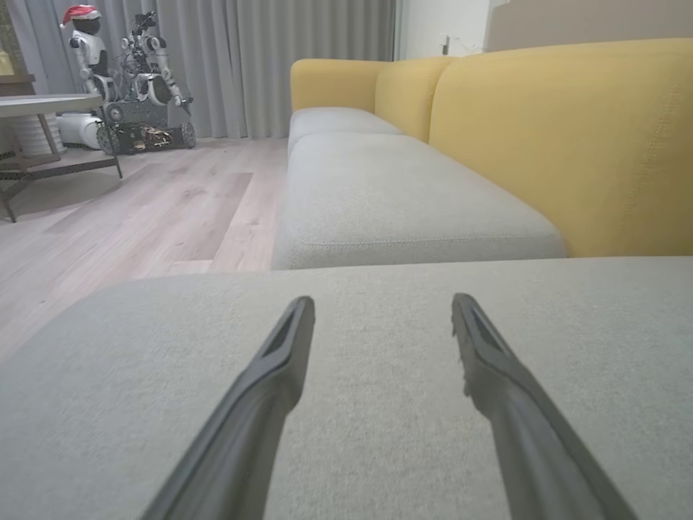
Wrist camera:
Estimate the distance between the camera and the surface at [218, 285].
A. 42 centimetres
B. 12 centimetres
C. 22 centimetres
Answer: A
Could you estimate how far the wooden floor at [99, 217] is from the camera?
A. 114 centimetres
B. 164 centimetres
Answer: B
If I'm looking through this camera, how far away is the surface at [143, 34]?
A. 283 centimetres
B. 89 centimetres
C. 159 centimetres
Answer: A
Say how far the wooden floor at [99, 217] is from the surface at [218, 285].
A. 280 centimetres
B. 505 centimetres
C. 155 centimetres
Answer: C
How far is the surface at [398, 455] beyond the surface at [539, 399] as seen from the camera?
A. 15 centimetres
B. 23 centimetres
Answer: A
